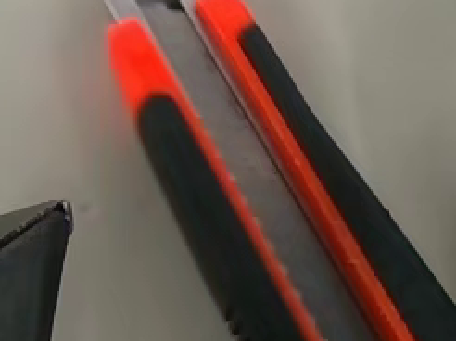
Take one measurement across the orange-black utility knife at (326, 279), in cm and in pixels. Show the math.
Actual size ≈ 3.0 cm
Endpoints: (230, 327), (407, 239)
Size in the image = √((407 − 230)² + (327 − 239)²) = 198 px
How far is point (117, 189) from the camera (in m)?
0.12
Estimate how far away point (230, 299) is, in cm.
10.7
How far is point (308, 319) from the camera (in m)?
0.10
